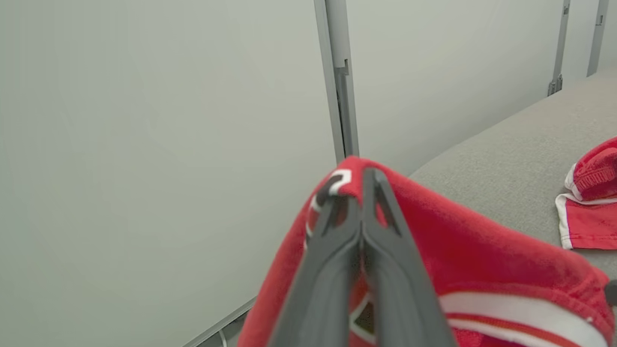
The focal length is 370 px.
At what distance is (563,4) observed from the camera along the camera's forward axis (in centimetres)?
111.5

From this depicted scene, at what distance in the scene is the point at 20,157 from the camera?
1.650 feet

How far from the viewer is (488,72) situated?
3.353ft

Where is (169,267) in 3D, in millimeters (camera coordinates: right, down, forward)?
(-229, 159, 667)

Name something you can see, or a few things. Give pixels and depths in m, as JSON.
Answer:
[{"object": "fabric", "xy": [490, 255], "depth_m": 0.118}]

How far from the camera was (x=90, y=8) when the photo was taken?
492 millimetres

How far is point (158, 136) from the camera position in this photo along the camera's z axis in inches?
23.21

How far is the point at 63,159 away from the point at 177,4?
0.856 ft

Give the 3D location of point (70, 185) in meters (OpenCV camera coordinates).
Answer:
(-0.317, 0.015, 0.544)

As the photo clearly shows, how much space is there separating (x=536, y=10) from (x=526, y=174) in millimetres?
852

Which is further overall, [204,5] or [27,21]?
[204,5]

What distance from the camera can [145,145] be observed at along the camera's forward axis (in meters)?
0.584

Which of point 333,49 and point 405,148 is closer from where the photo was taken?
point 333,49

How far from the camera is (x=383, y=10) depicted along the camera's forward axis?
2.463 ft

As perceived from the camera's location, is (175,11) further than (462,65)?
No

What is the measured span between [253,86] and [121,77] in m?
0.199

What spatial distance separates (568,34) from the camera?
3.789ft

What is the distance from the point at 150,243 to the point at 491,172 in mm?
556
